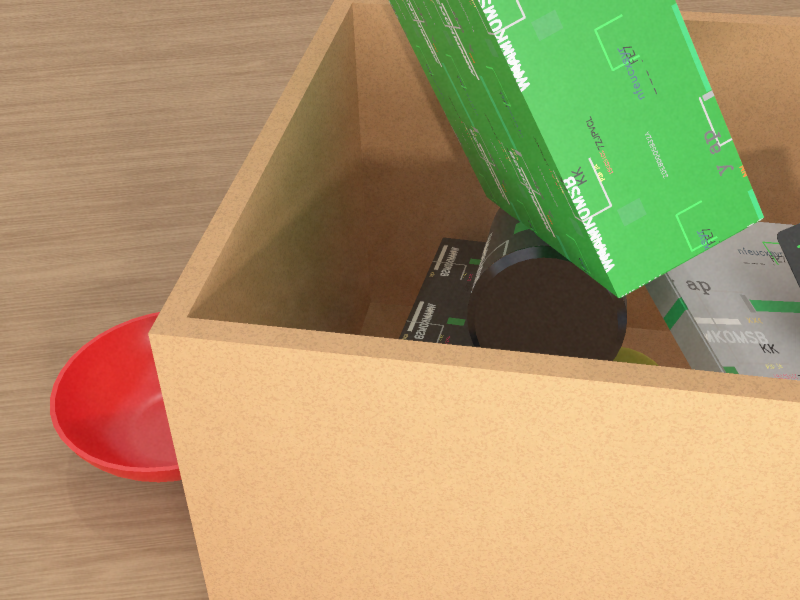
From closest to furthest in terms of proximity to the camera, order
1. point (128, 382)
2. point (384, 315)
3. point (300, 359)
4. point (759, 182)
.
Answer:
1. point (300, 359)
2. point (759, 182)
3. point (128, 382)
4. point (384, 315)

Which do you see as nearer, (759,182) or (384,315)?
(759,182)

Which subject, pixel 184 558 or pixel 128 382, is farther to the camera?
pixel 128 382

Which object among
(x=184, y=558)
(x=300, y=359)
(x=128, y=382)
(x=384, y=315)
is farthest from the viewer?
(x=384, y=315)

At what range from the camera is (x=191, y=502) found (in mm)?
460

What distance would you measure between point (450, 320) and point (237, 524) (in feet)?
0.614

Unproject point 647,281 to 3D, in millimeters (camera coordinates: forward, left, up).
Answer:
(413, -93, 7)

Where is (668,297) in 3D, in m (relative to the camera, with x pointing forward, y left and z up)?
(0.520, -0.126, 0.001)

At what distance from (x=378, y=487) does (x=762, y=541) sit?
14.6 cm

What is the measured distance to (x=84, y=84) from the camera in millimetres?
1022

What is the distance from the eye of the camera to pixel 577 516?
16.55 inches

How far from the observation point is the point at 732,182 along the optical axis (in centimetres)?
40.8

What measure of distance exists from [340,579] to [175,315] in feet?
0.471

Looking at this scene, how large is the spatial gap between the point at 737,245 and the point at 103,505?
37.5cm

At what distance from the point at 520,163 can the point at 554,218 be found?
0.028 meters

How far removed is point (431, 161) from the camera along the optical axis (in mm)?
676

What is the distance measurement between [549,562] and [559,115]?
177 mm

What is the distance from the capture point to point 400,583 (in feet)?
1.535

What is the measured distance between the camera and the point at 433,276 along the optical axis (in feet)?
2.119

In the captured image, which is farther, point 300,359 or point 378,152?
point 378,152

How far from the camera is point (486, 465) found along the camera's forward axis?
412 mm

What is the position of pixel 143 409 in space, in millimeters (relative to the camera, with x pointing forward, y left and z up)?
(680, 158, -67)

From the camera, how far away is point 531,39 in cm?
38.1
